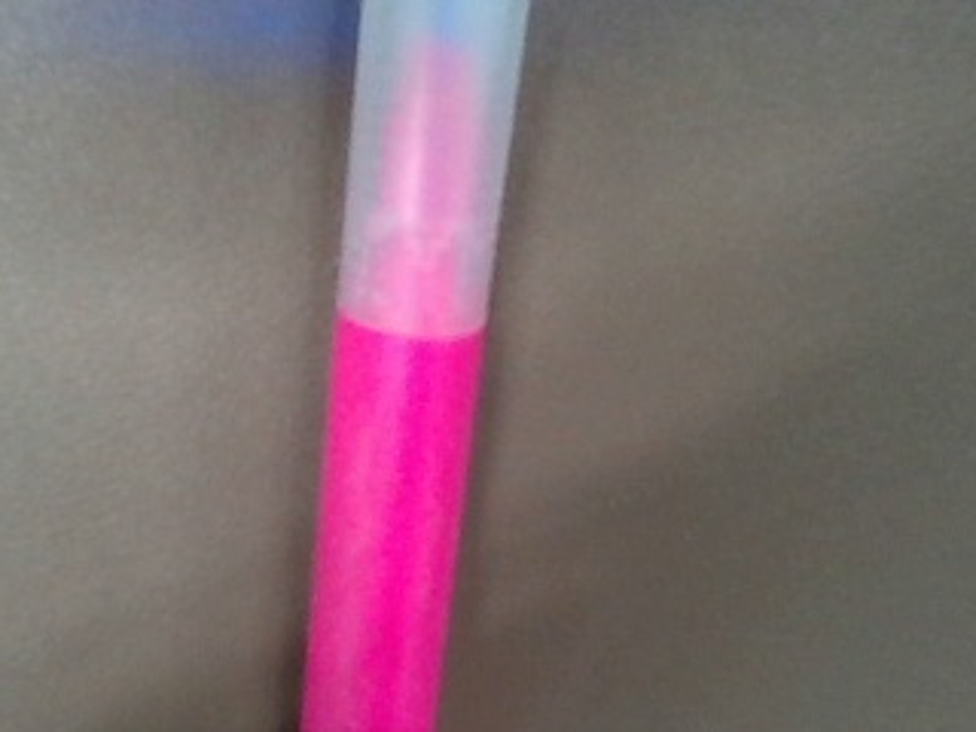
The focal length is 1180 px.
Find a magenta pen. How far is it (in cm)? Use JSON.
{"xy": [443, 13], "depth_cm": 10.7}
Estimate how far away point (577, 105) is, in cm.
11.9
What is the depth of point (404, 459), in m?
0.121
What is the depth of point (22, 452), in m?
0.130
